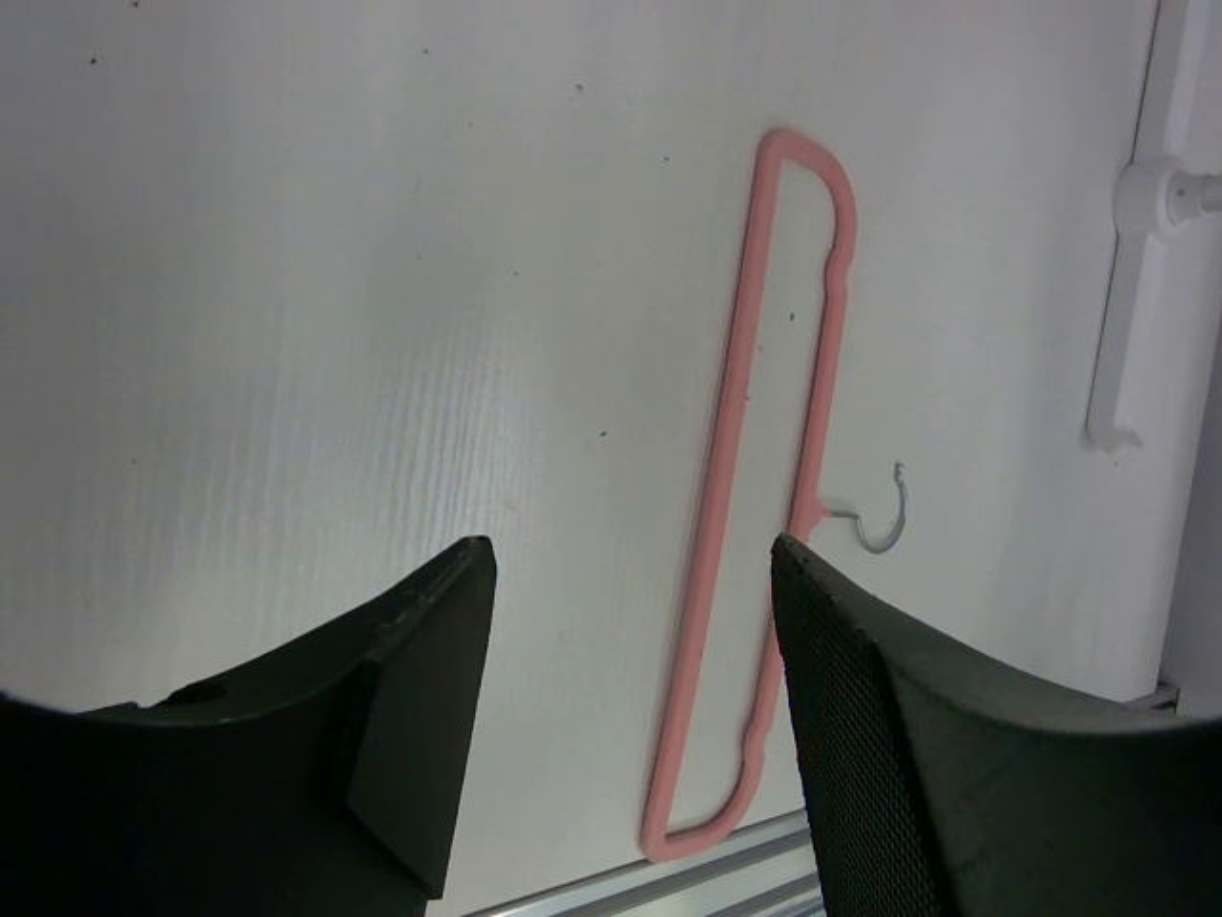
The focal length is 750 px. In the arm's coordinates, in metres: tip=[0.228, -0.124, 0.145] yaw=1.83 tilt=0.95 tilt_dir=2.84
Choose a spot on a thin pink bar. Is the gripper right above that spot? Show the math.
Thin pink bar: at (783, 148)
Spot straight below the gripper: (401, 483)
Gap right in the image ≈ 0.177 m
Gap up in the image ≈ 0.138 m
Image right, in the arm's axes = (cos(yaw), sin(yaw)) = (cos(1.83), sin(1.83)) = (-0.256, 0.967)
Image up, in the arm's axes = (-sin(yaw), cos(yaw)) = (-0.967, -0.256)
Move = gap right × image right + gap up × image up = 0.177 × (-0.256, 0.967) + 0.138 × (-0.967, -0.256) = (-0.179, 0.136) m
Target = tip + move = (0.228, -0.124) + (-0.179, 0.136) = (0.049, 0.012) m
Length of the move = √((-0.179)² + 0.136²) = 0.225 m
Lined up (within 0.02 m)? 0.225 ≥ 0.02, so no
